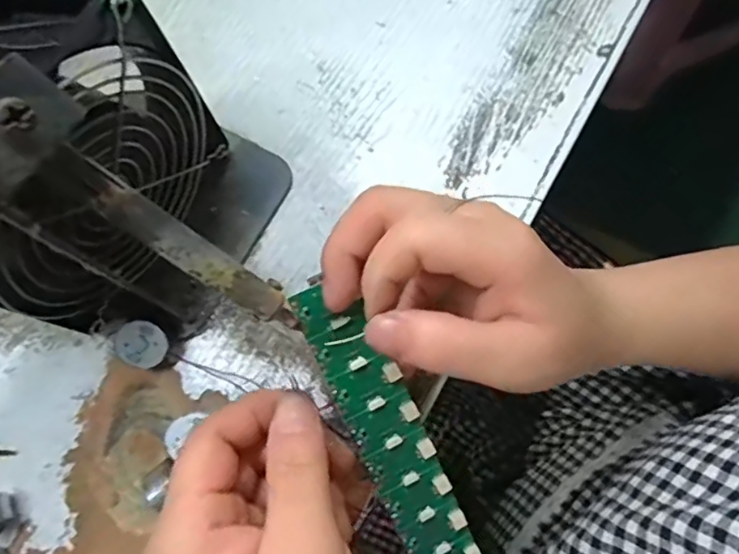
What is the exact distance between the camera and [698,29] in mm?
928

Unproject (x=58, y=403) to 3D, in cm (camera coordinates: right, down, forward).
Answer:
(-15.0, 6.1, 28.4)

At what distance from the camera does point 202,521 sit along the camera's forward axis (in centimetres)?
18.4

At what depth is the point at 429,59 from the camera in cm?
32.4

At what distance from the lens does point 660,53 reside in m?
0.977

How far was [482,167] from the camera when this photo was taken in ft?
1.000

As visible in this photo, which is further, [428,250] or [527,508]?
[527,508]

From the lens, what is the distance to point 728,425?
0.245 meters

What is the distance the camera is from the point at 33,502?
0.272 meters

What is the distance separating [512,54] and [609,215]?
0.786 meters

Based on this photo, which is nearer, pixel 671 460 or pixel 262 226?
pixel 671 460

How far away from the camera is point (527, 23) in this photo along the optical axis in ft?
1.071

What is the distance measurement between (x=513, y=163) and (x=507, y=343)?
0.131 meters

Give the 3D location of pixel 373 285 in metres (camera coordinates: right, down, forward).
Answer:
(0.001, 0.003, 0.210)

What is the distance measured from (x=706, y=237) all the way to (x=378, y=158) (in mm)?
905

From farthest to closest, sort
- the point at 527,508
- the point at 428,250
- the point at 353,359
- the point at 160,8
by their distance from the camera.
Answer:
1. the point at 527,508
2. the point at 160,8
3. the point at 353,359
4. the point at 428,250

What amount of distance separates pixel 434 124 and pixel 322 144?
0.063 metres

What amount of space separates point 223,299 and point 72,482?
10.9 cm

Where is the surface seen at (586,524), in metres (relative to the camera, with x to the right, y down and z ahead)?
(0.101, 0.115, 0.259)

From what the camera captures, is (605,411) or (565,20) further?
(605,411)

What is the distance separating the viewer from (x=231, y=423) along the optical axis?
204 mm

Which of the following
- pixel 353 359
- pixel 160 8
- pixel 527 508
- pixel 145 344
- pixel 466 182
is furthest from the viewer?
pixel 527 508

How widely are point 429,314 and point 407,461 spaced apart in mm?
79
